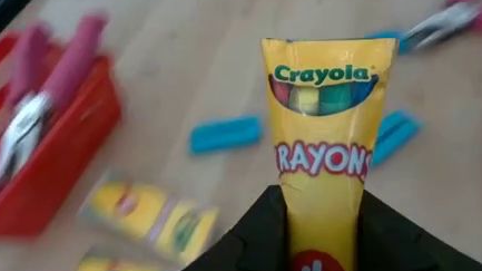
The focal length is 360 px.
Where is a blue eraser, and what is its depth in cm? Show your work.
Location: (228, 133)
Opposite edges: (191, 140), (261, 127)
Size in the image = sqrt((261 - 191)^2 + (140 - 127)^2) = 71 px
Real size: about 5.4 cm
Distance from the camera = focal length * real size / size in the image = 360 * 5.4 / 71 = 27.4 cm
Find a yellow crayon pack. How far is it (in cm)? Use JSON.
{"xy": [327, 75], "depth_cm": 8.2}
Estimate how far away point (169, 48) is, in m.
0.346
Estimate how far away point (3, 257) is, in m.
0.252
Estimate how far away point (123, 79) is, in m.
0.331
